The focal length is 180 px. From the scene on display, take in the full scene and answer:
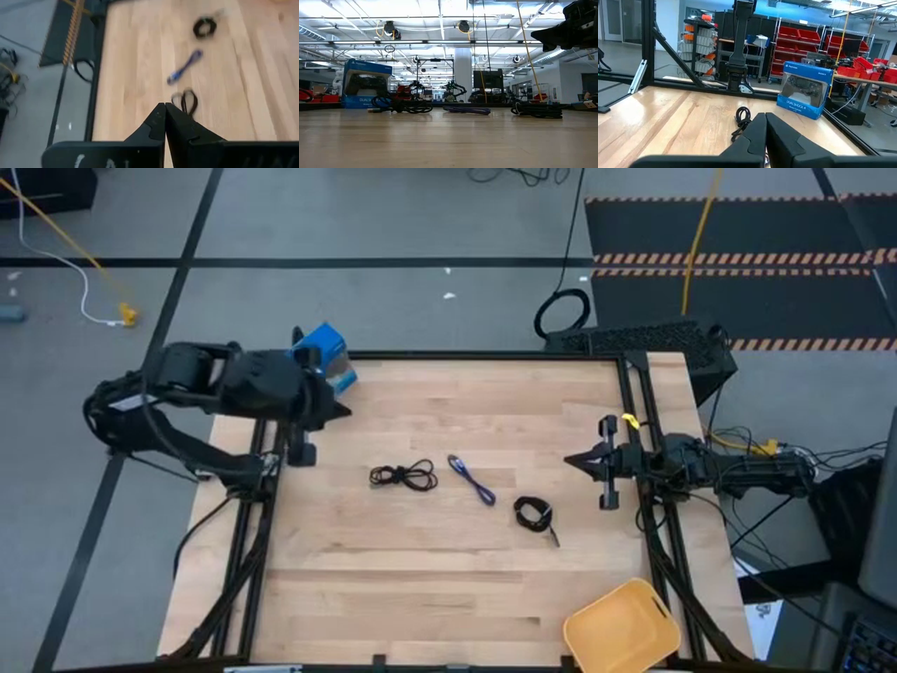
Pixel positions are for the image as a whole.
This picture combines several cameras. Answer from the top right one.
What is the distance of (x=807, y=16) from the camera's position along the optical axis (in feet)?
15.43

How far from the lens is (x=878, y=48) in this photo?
185.15 inches

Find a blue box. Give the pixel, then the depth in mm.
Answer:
[805, 91], 652 mm

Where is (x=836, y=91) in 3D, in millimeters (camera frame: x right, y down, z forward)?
(1792, 143, 3534)

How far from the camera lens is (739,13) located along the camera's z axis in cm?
73.4

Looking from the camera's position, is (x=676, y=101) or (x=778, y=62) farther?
(x=778, y=62)

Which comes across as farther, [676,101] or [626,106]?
[676,101]

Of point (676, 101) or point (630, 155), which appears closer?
point (630, 155)

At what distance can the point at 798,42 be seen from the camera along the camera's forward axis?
377.2 cm

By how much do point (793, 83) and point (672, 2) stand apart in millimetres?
4037

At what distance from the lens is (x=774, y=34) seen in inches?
151.09

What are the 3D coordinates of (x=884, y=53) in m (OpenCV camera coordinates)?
(3.666, -0.808, 4.702)

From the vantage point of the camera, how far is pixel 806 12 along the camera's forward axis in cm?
468.5

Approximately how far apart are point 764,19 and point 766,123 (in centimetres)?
399.9

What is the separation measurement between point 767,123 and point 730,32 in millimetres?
3453

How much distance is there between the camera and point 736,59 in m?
0.72

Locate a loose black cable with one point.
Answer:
[743,118]

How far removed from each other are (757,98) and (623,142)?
502 millimetres

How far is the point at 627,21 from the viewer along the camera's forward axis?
4.44 m
